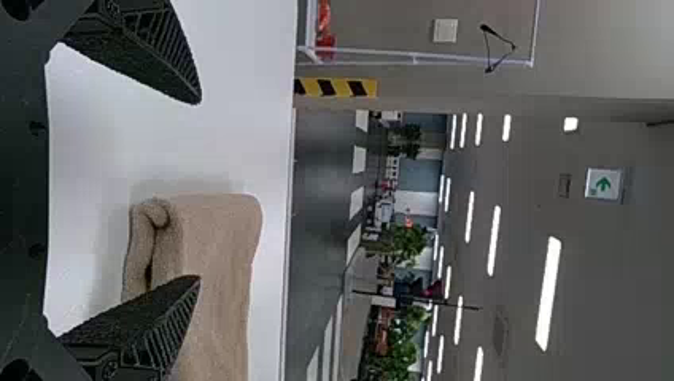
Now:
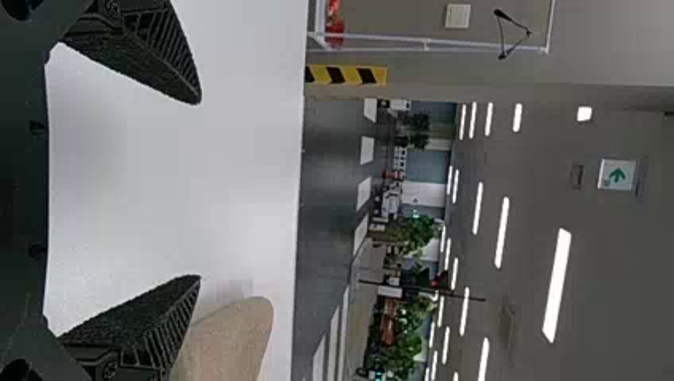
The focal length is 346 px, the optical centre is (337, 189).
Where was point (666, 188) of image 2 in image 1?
[650, 196]
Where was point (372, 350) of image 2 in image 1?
[366, 361]
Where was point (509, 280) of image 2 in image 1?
[502, 288]
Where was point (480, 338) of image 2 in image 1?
[475, 347]
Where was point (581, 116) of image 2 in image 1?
[567, 127]
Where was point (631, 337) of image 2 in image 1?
[621, 344]
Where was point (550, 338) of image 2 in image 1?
[543, 346]
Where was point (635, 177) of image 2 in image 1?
[620, 185]
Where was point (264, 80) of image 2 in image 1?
[253, 100]
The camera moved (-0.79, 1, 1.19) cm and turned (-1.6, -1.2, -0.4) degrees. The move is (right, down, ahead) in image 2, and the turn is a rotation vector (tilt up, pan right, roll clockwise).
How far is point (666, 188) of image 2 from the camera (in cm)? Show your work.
Match in image 1: (650, 196)
Lens distortion: small
Corrected for the turn = (650, 196) rotated by (1.6, 1.2, 0.4) degrees = (663, 189)
Disparity in x = 663 - 666 = -3 px, too small to triangulate
Estimated depth ≈ 232.6 cm
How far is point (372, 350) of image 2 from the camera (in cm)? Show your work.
Match in image 1: (366, 361)
Lens distortion: small
Corrected for the turn = (366, 361) rotated by (1.6, 1.2, 0.4) degrees = (372, 350)
Disparity in x = 372 - 372 = 0 px, too small to triangulate
Estimated depth ≈ 1024.2 cm
